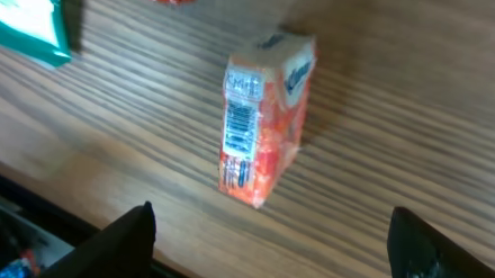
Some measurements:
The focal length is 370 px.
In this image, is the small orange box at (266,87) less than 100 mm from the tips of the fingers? yes
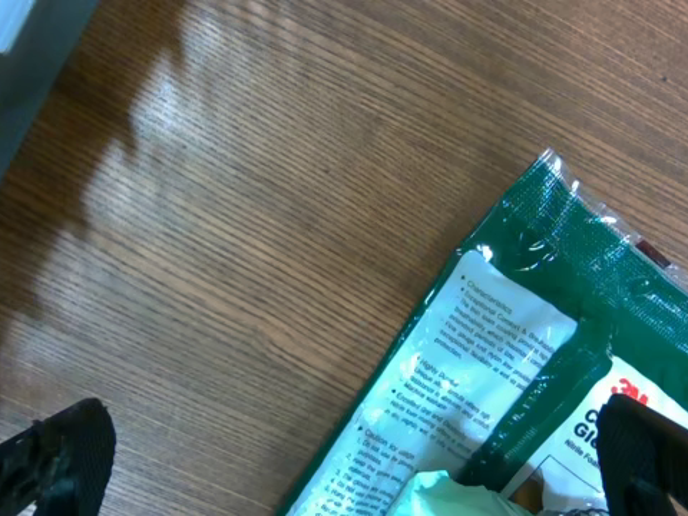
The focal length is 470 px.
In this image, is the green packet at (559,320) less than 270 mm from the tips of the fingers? yes
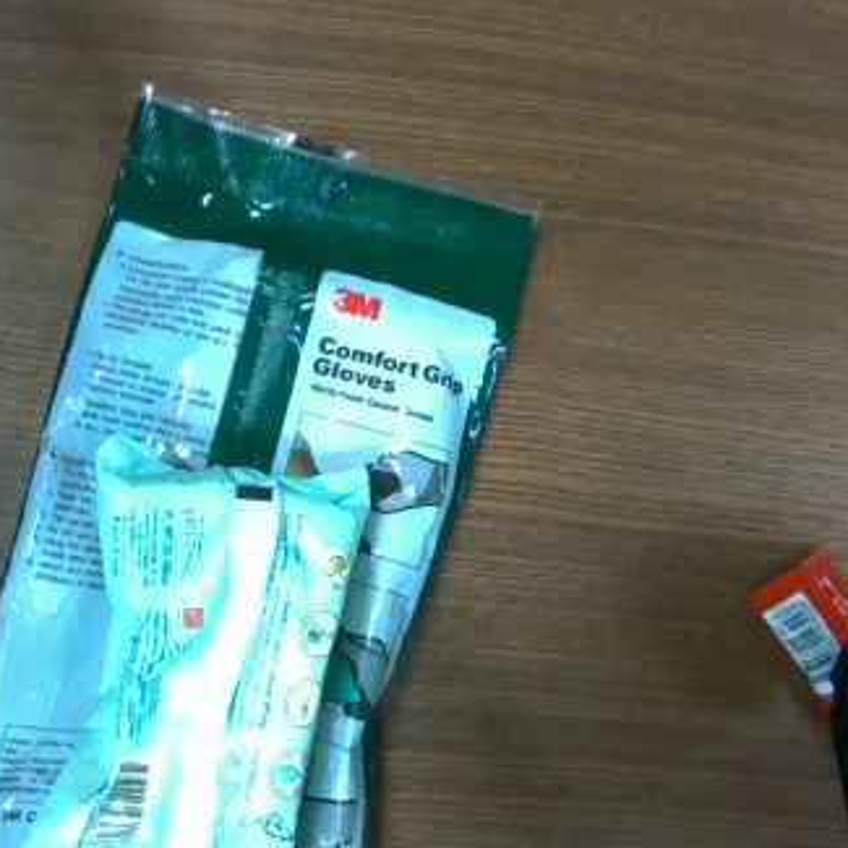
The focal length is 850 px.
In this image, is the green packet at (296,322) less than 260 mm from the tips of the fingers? yes
